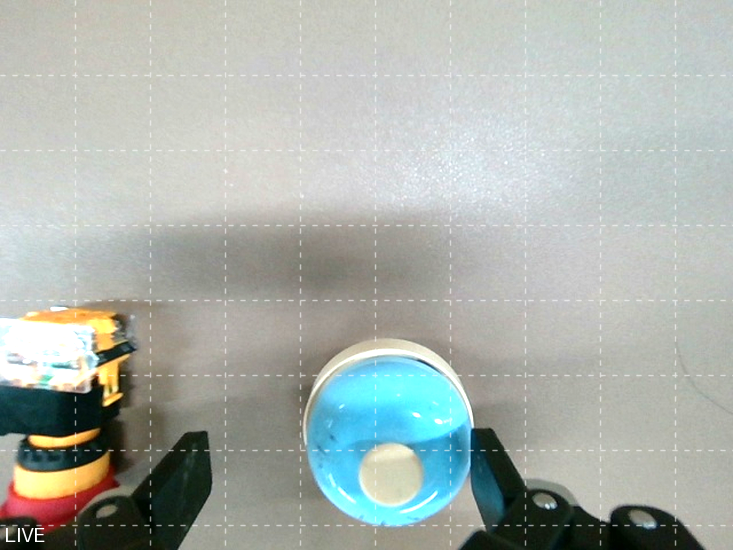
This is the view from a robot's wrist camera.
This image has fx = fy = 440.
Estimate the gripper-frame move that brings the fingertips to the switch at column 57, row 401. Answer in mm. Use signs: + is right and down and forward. -95, -19, -12
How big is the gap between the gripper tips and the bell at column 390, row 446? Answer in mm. 31
